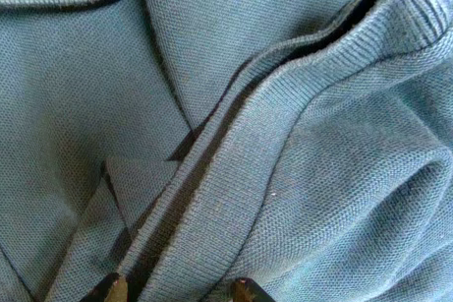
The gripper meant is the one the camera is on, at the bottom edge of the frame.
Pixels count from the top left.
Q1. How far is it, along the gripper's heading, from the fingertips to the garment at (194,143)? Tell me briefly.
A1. About 47mm, forward only.

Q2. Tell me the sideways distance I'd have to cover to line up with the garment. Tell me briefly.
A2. Best guess: 5mm to the right.

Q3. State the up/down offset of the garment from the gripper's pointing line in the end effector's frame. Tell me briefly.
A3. Around 30mm up, I think.

